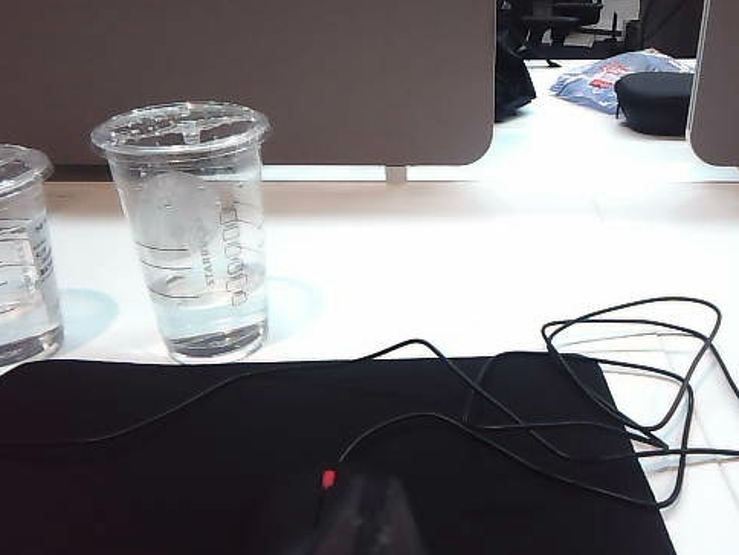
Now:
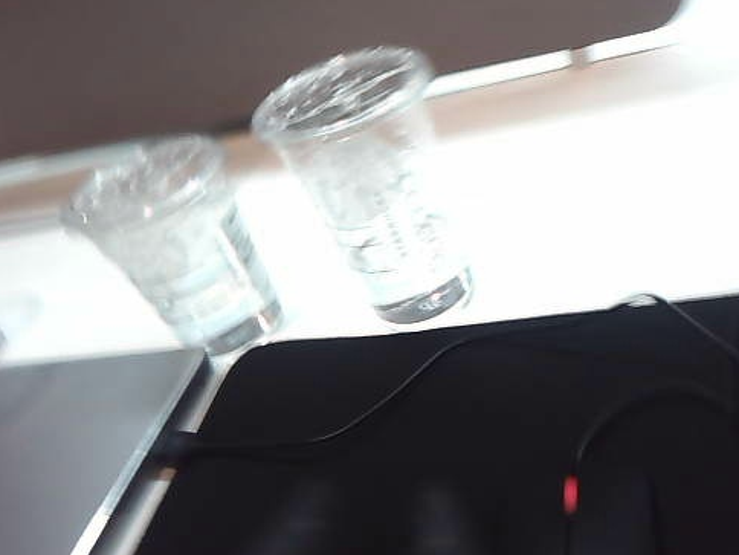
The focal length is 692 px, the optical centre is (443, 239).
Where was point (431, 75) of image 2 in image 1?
[261, 164]
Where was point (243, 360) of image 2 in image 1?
[13, 371]
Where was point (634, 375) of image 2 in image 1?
[396, 406]
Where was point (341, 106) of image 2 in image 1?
[181, 135]
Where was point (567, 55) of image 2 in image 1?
[384, 171]
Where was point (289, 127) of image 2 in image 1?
[126, 142]
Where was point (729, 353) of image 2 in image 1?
[474, 395]
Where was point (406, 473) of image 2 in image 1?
[171, 472]
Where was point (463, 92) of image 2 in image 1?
[288, 185]
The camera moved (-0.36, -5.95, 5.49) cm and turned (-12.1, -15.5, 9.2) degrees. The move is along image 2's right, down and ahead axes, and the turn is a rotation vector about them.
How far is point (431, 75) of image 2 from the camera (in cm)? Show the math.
Same point in image 1: (261, 164)
Lens distortion: small
Without the rotation = (261, 164) rotated by (12.1, 15.5, -9.2) degrees = (427, 32)
Shift in y = 32 − 75 = -43 px
Pixels from centre = 32 − 239 = -207 px
Depth = (focal length × move down − pixels from centre × move ahead) / shift = (692 × (-5.95) − (-207) × 5.49) / (-43) = (-4117.4 − (-1136.43)) / (-43) = -2980.97 / (-43) = 69.3 cm
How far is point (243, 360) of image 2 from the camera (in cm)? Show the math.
Same point in image 1: (13, 371)
Lens distortion: small
Without the rotation = (13, 371) rotated by (12.1, 15.5, -9.2) degrees = (258, 261)
Shift in y = 261 − 360 = -99 px
Pixels from centre = 261 − 239 = 22 px
Depth = (focal length × move down − pixels from centre × move ahead) / shift = (692 × (-5.95) − 22 × 5.49) / (-99) = (-4117.4 − 120.78) / (-99) = -4238.18 / (-99) = 42.8 cm
